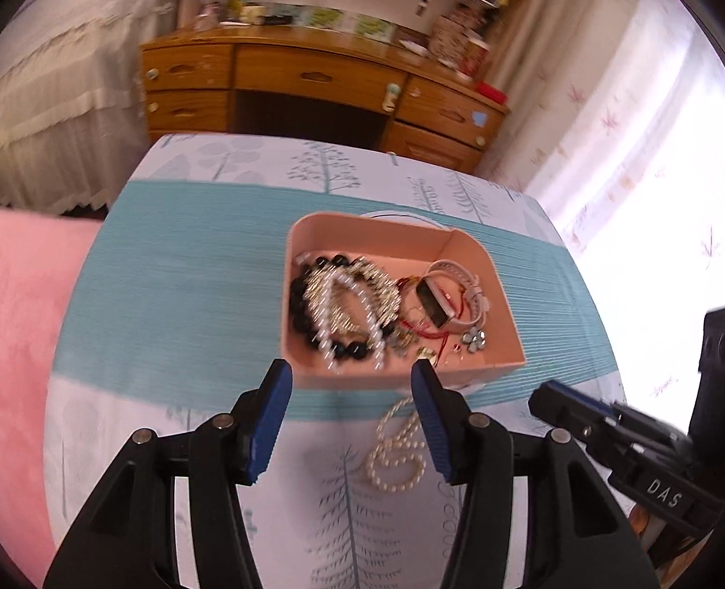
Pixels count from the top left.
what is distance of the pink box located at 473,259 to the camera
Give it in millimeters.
about 258 mm
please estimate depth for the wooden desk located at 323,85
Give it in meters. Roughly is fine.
about 0.65 m
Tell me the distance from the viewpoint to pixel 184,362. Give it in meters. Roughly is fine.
about 0.17 m
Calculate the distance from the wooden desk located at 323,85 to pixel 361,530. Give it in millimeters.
about 906 mm
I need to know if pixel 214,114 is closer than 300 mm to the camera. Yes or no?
no
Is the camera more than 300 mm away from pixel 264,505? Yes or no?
no
